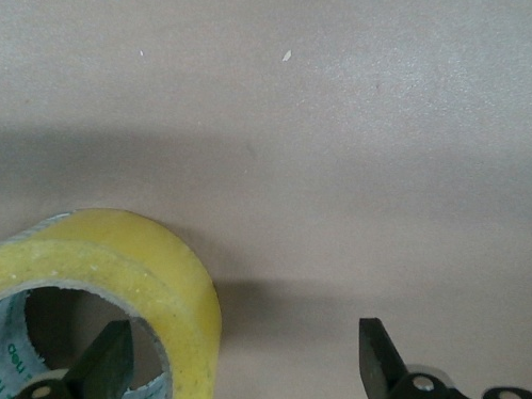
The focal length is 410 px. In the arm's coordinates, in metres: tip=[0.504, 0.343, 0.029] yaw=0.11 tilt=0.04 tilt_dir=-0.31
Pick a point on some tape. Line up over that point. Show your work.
Tape: pixel (111, 254)
Going straight down, the gripper lands at: (247, 299)
Offset right in the image ≈ -0.043 m
Offset up in the image ≈ 0.039 m
Image right, in the arm's axes = (cos(yaw), sin(yaw)) = (cos(0.11), sin(0.11)) = (0.994, 0.110)
Image up, in the arm's axes = (-sin(yaw), cos(yaw)) = (-0.110, 0.994)
Move = offset right × image right + offset up × image up = -0.043 × (0.994, 0.110) + 0.039 × (-0.110, 0.994) = (-0.047, 0.034) m
Goal = tip + move = (0.504, 0.343) + (-0.047, 0.034) = (0.457, 0.377) m
Length of the move = √((-0.047)² + 0.034²) = 0.058 m
Already lined up (within 0.02 m)? 0.058 ≥ 0.02, so no
